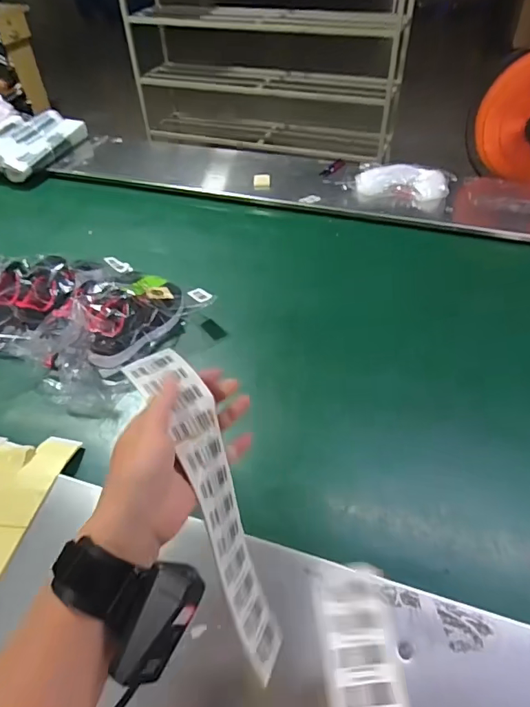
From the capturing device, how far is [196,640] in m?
0.471

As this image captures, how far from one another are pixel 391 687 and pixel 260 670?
0.109 metres

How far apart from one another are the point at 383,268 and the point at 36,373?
0.656 m

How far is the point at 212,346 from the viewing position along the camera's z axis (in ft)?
2.585

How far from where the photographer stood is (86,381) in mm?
729

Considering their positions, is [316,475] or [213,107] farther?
[213,107]

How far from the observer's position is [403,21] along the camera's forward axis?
1724 mm

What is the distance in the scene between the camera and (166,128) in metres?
2.344

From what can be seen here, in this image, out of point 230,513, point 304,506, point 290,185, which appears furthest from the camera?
point 290,185

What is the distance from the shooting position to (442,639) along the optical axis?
47.2 centimetres

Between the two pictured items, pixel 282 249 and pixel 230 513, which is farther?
pixel 282 249

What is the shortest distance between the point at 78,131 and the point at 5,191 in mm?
268

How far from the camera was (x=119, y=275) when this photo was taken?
2.784ft

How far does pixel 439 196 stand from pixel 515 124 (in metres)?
0.226

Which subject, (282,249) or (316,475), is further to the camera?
(282,249)

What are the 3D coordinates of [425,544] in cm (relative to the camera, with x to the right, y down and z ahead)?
(19.2, 22.8, 56.1)

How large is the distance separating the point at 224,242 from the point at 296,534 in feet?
2.178

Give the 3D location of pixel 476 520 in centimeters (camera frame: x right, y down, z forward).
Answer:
(26.0, 20.5, 57.4)

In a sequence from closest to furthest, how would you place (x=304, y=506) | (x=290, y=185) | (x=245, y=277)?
(x=304, y=506) < (x=245, y=277) < (x=290, y=185)

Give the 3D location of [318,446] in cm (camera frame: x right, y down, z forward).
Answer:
(7.5, 13.0, 65.9)

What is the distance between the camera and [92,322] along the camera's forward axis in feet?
2.417

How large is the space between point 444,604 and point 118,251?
0.847m

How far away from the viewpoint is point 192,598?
29.0 centimetres
